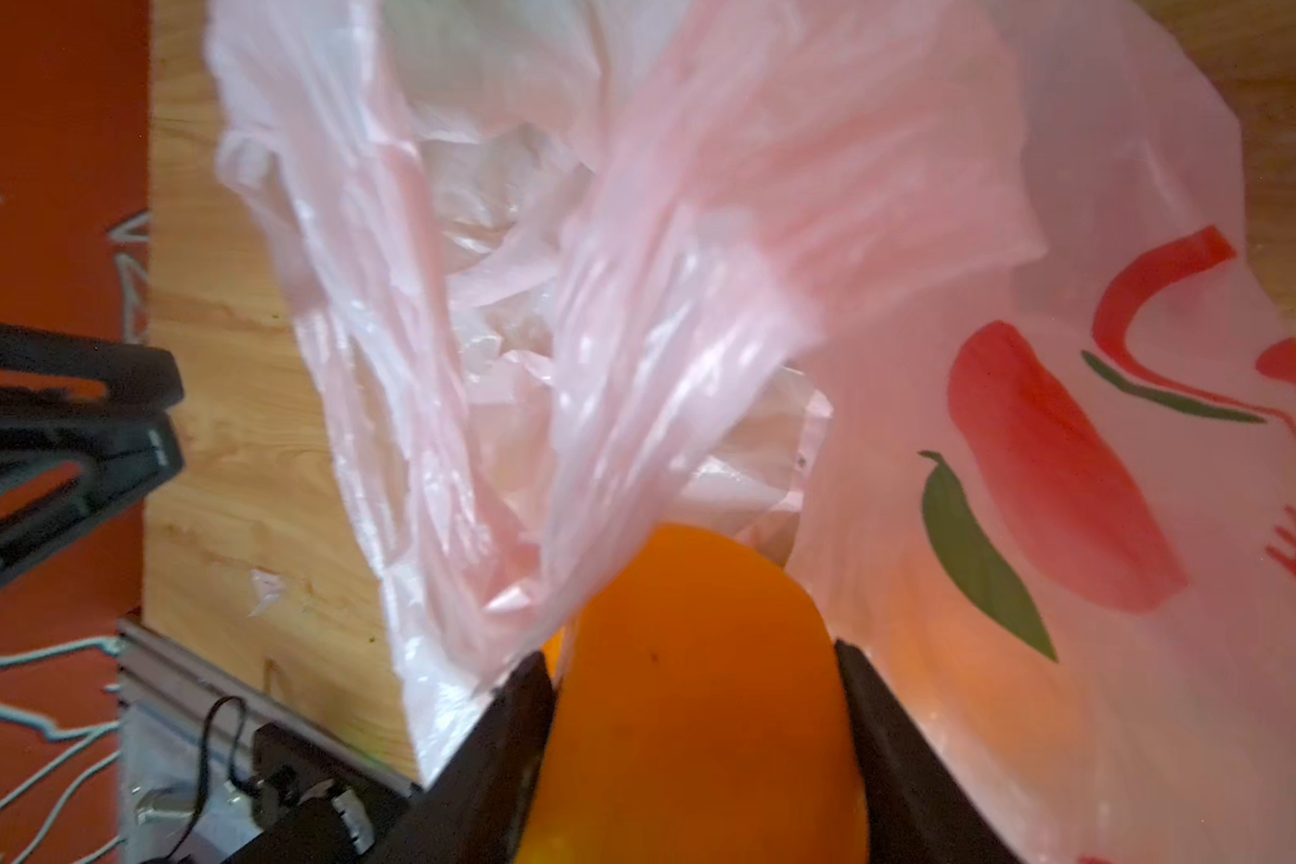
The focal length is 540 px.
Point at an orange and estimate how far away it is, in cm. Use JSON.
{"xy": [703, 751], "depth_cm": 7.1}
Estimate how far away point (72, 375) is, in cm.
13.6
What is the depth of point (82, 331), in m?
0.439
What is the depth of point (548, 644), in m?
0.090
